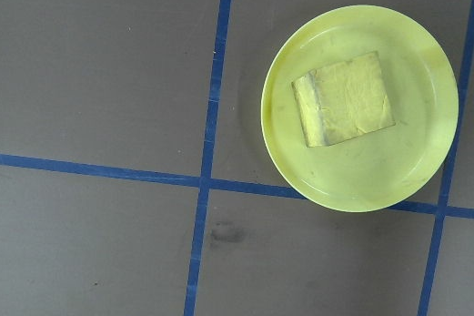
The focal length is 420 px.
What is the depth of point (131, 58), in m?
0.380
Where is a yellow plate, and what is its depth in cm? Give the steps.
Pixel: (418, 160)
Edges: (359, 5), (359, 211)
Size in the image = 211 - 5 = 206 px
True size ~ 18.4 cm
Depth = focal length * true size / size in the image = 420 * 18.4 / 206 = 37.5 cm
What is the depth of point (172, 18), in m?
0.378
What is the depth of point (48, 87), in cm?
37.9
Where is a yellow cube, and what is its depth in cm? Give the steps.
Pixel: (343, 98)
Edges: (300, 111), (385, 89)
Size in the image = sqrt((385 - 300)**2 + (111 - 89)**2) = 88 px
True size ~ 7.2 cm
Depth = focal length * true size / size in the image = 420 * 7.2 / 88 = 34.4 cm
